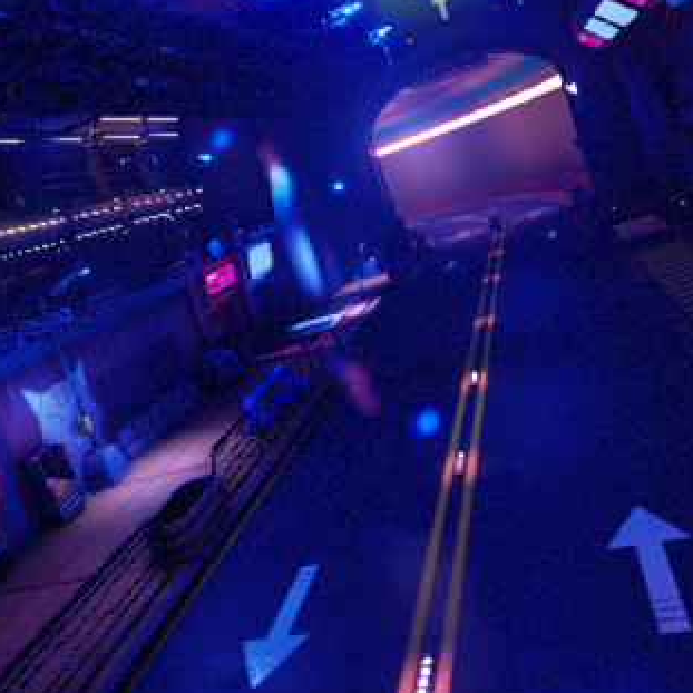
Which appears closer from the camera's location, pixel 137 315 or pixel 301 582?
pixel 301 582

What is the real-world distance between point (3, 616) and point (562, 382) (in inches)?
527

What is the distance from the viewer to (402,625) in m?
10.9

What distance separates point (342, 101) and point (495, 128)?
86.8 ft

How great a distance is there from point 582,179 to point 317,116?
20.6m

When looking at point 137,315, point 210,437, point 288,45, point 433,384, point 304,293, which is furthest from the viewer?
point 304,293

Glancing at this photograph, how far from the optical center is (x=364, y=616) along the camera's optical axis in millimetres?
11387

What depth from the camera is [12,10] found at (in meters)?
13.3

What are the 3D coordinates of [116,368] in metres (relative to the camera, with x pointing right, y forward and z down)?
(-7.76, 23.85, 0.64)

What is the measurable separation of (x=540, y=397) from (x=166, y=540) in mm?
8995

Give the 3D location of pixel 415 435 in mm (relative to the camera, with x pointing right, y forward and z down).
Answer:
(1605, 17578, 2020)

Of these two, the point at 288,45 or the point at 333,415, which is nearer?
the point at 333,415

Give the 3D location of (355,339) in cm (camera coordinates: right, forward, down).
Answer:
(30, 2963, -43)

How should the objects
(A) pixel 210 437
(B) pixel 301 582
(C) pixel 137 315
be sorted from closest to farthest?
1. (B) pixel 301 582
2. (A) pixel 210 437
3. (C) pixel 137 315

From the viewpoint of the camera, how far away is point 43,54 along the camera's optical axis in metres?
15.6

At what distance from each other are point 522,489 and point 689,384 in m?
4.74

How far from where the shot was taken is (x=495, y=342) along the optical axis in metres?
22.8

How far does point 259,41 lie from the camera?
25391 mm

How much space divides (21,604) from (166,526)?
3.76 meters

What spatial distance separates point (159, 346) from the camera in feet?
84.5

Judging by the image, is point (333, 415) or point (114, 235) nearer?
point (333, 415)

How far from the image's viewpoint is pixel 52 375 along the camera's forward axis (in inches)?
820

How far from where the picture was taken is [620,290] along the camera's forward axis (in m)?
23.8
